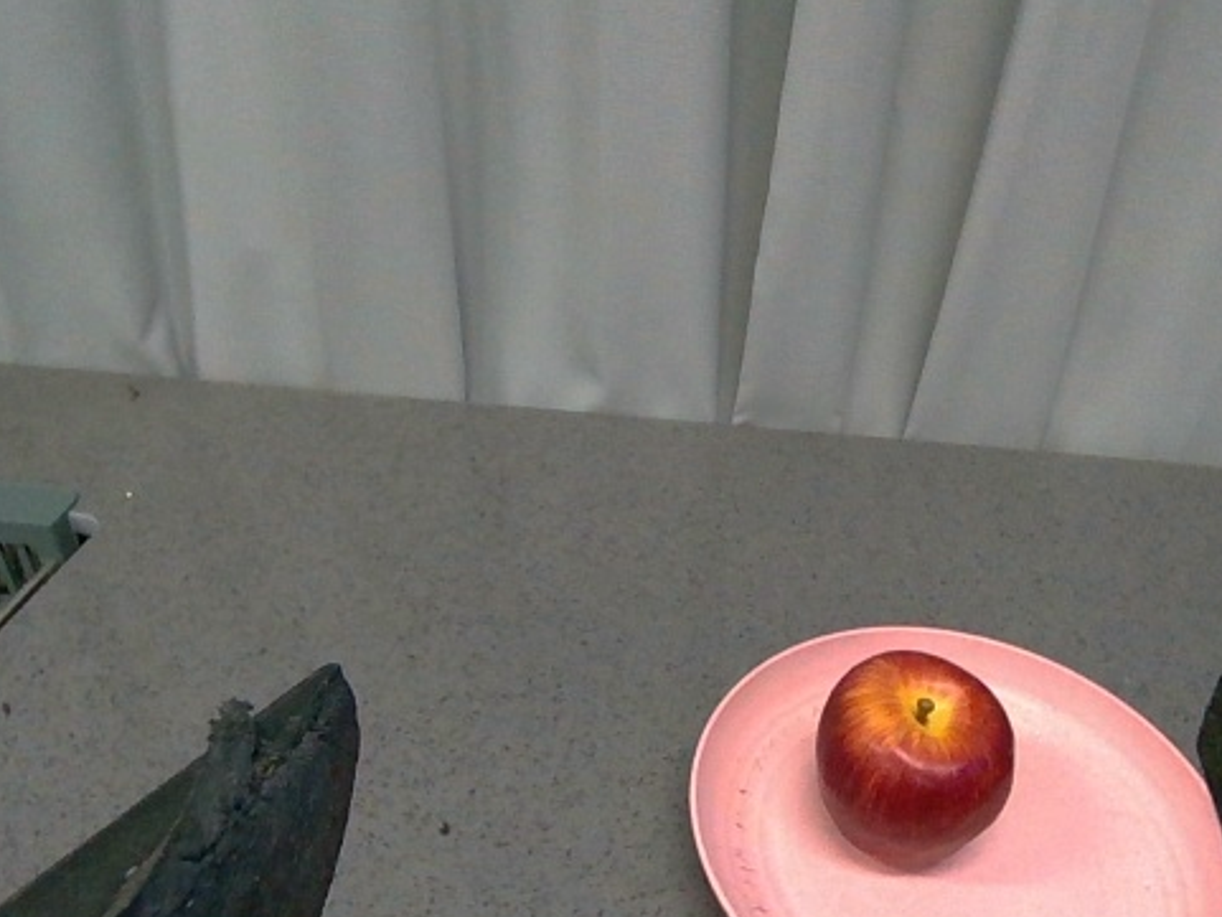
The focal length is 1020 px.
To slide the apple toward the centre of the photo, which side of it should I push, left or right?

right

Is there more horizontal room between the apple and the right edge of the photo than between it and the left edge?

no

